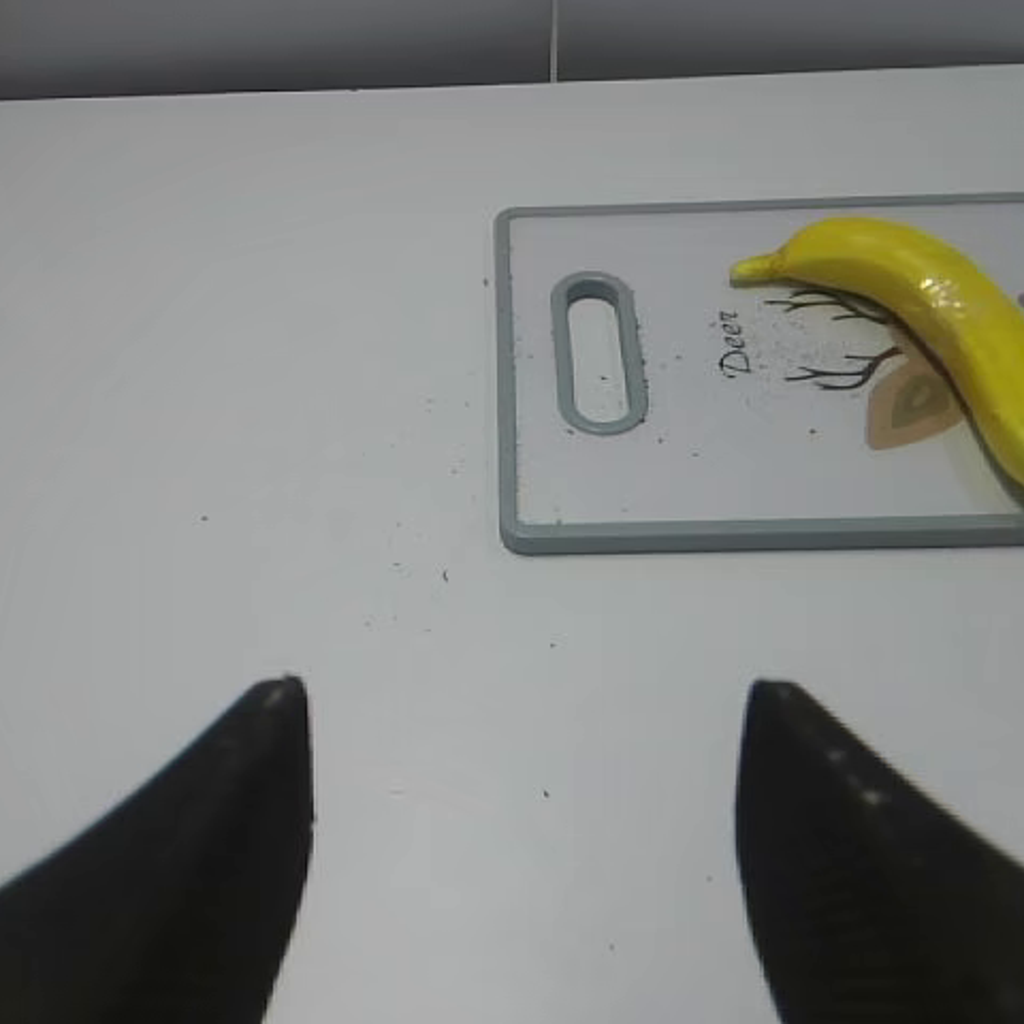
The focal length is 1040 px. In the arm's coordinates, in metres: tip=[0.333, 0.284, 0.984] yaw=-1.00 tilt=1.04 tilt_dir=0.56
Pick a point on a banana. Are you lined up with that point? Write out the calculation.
Banana: pixel (894, 265)
Going straight down, the gripper lands: below the image
Offset right in the image ≈ 0.175 m
Offset up in the image ≈ 0.328 m
Image right, in the arm's axes = (cos(yaw), sin(yaw)) = (cos(-1.00), sin(-1.00)) = (0.540, -0.841)
Image up, in the arm's axes = (-sin(yaw), cos(yaw)) = (0.841, 0.540)
Move = offset right × image right + offset up × image up = 0.175 × (0.540, -0.841) + 0.328 × (0.841, 0.540) = (0.370, 0.030) m
Target = tip + move = (0.333, 0.284) + (0.370, 0.030) = (0.703, 0.314) m
Length of the move = √(0.370² + 0.030²) = 0.371 m
Lined up (within 0.02 m)? 0.371 ≥ 0.02, so no
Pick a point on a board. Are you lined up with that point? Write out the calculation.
Board: pixel (777, 414)
Going straight down, the gripper lands: below the image
Offset right in the image ≈ 0.118 m
Offset up in the image ≈ 0.260 m
Image right, in the arm's axes = (cos(yaw), sin(yaw)) = (cos(-1.00), sin(-1.00)) = (0.540, -0.841)
Image up, in the arm's axes = (-sin(yaw), cos(yaw)) = (0.841, 0.540)
Move = offset right × image right + offset up × image up = 0.118 × (0.540, -0.841) + 0.260 × (0.841, 0.540) = (0.282, 0.041) m
Target = tip + move = (0.333, 0.284) + (0.282, 0.041) = (0.615, 0.325) m
Length of the move = √(0.282² + 0.041²) = 0.285 m
Lined up (within 0.02 m)? 0.285 ≥ 0.02, so no
